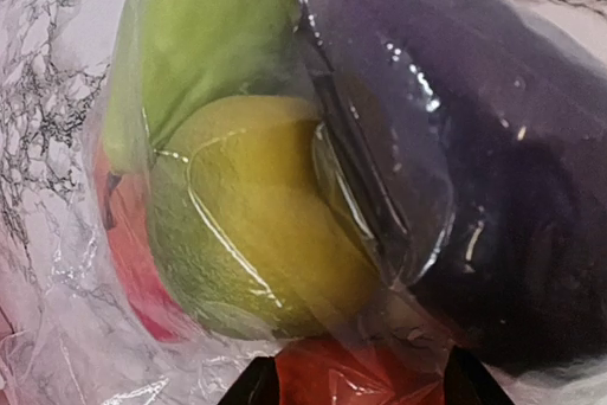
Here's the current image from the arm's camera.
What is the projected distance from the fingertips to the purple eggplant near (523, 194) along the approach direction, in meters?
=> 0.023 m.
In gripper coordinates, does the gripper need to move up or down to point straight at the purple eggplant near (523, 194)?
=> Up.
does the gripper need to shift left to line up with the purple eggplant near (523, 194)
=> No.
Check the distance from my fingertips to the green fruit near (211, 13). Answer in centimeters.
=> 10.8 cm.
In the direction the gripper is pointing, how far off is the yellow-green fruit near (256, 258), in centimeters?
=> 1.6 cm.
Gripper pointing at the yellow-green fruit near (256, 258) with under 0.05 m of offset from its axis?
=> Yes.
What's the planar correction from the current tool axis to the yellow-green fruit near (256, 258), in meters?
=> 0.026 m to the left, 0.024 m up.
